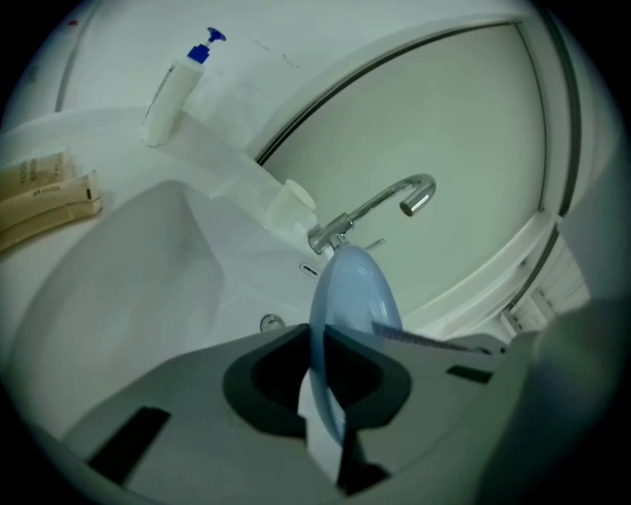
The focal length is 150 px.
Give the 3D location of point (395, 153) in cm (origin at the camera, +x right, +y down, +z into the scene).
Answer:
(26.1, -31.7, 38.8)

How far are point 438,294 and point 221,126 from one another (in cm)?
156.9

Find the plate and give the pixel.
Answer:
(347, 296)

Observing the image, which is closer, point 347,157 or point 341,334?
point 341,334

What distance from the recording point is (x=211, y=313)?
8.57 inches

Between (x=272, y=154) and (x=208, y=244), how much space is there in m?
0.314

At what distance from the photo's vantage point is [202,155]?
0.208 metres

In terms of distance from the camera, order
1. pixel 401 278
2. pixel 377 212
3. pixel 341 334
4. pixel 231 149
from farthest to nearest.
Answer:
1. pixel 401 278
2. pixel 377 212
3. pixel 231 149
4. pixel 341 334

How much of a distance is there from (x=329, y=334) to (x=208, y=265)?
10.25 inches

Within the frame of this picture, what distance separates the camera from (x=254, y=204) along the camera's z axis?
0.252 m

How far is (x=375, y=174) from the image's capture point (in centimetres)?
43.0

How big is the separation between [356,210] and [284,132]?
12.21 inches

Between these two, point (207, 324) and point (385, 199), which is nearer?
point (207, 324)

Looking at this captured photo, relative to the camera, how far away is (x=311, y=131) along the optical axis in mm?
347

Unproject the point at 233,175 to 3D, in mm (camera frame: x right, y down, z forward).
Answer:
(-154, -148, 244)

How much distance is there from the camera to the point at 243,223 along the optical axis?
23.1cm

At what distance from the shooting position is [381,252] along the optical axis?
0.643 metres

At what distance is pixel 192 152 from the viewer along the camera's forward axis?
0.197 metres
